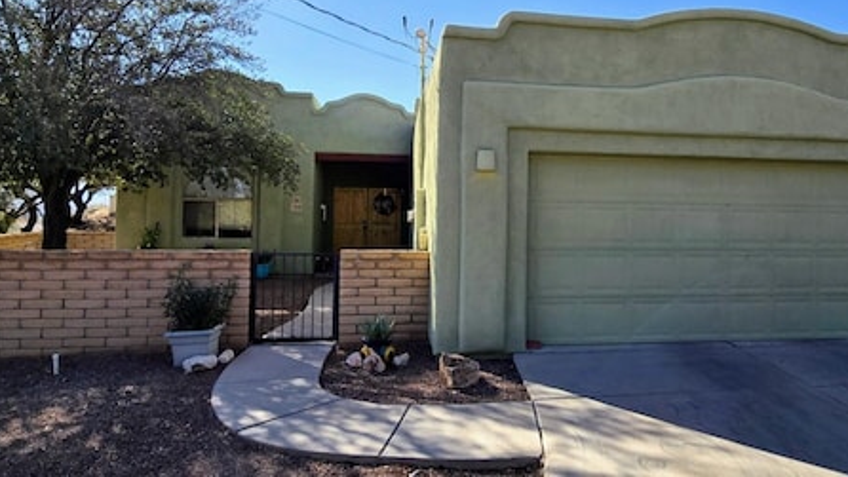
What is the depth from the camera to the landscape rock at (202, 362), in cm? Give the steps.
Edges: (181, 367), (218, 359)
Actual span across the view ~ 35.6 cm
Apparent span = sqrt((218 - 181)**2 + (367 - 359)**2) = 38 px
Focal length ~ 580 px
Depth = focal length * actual span / apparent span = 580 * 35.6 / 38 = 543.4 cm
